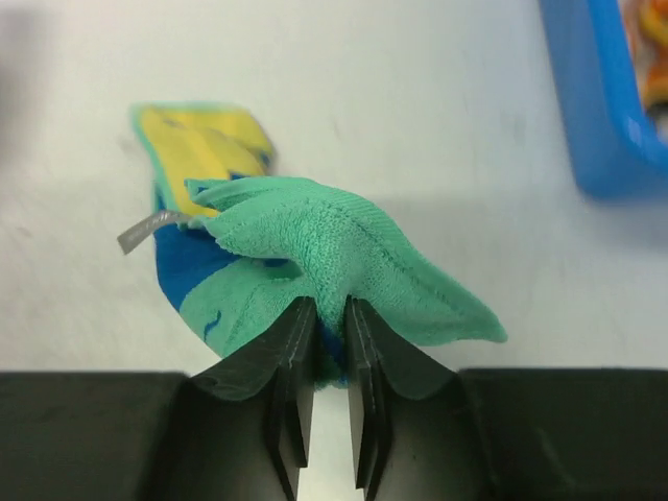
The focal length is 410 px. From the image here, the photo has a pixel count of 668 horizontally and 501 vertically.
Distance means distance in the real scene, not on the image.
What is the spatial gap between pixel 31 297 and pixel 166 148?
192 mm

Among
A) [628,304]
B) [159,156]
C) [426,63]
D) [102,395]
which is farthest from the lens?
[426,63]

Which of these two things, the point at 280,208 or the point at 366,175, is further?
the point at 366,175

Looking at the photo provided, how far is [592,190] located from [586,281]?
0.07m

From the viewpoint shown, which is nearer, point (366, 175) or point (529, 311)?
point (529, 311)

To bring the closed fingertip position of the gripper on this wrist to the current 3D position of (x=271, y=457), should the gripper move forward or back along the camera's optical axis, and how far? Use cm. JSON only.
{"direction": "back", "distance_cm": 9.3}

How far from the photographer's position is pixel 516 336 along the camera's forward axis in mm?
327

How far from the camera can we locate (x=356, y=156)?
392 millimetres

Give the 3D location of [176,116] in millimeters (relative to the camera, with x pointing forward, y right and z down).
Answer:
(390, -148, -127)

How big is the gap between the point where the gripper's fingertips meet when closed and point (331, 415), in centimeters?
20.9

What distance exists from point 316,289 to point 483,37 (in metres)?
0.40

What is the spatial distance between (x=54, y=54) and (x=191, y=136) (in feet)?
0.85

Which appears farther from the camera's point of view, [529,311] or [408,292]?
[529,311]

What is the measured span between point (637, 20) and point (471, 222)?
21.5 cm

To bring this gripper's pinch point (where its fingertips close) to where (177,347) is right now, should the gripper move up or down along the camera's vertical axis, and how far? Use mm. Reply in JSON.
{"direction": "down", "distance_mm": 66}

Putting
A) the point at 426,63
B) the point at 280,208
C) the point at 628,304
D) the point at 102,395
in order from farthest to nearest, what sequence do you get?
1. the point at 426,63
2. the point at 628,304
3. the point at 280,208
4. the point at 102,395

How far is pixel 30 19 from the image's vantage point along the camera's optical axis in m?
0.50

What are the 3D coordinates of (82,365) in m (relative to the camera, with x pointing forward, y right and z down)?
(0.358, -0.219, 0.103)

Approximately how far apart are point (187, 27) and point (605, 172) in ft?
1.48

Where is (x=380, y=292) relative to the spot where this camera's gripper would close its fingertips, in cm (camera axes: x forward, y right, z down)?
(-0.1, 2.0, -0.3)

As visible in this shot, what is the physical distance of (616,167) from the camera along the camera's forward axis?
0.28m

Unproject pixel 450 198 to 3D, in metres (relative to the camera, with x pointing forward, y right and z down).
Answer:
(0.368, 0.106, -0.045)

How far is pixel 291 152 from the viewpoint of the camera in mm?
400

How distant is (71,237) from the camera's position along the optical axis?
398mm

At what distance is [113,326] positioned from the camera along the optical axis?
36.6 cm

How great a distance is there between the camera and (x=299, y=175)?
392mm

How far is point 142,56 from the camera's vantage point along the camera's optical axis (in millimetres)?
461
